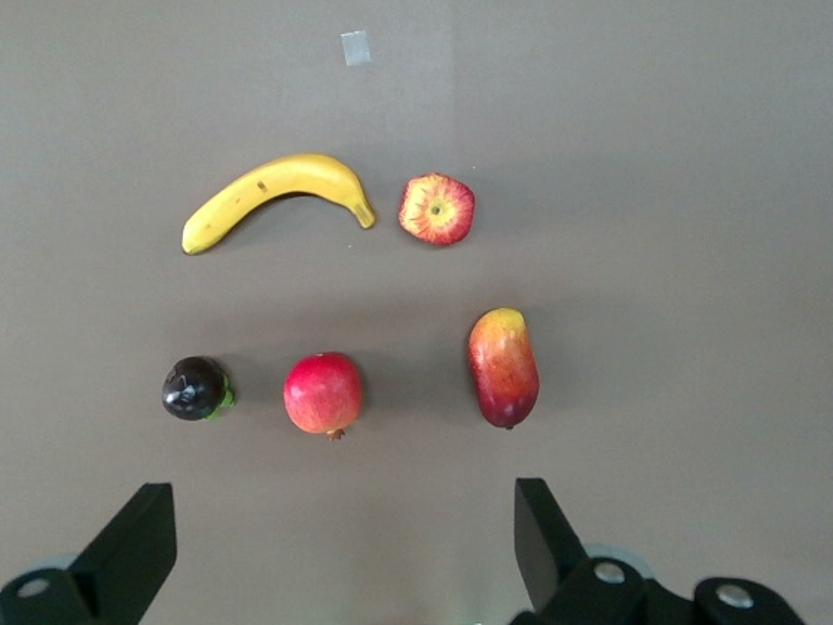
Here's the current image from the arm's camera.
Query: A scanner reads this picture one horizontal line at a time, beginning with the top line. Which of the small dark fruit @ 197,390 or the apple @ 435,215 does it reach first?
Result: The apple
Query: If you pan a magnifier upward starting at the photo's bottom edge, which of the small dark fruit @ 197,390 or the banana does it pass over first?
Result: The small dark fruit
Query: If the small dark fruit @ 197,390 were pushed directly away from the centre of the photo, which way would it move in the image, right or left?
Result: Left
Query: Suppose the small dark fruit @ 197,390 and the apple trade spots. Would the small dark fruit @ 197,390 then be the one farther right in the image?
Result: Yes
